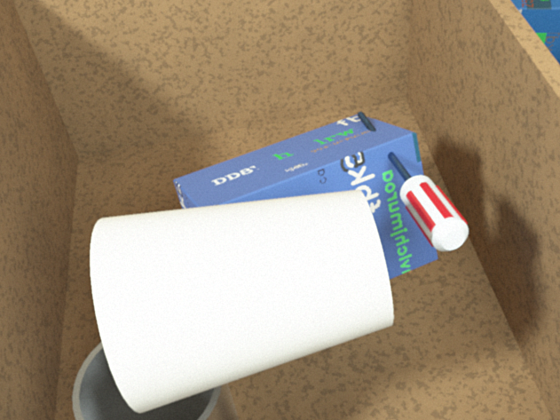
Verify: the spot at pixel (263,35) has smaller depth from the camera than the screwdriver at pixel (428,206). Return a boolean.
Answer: false
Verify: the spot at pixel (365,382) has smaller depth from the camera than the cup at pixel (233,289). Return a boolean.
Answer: false
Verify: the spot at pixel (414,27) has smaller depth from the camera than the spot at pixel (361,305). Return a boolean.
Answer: false
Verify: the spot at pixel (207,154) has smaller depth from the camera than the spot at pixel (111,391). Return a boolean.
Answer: false
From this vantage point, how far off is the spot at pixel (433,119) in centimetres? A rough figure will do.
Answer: 51 centimetres
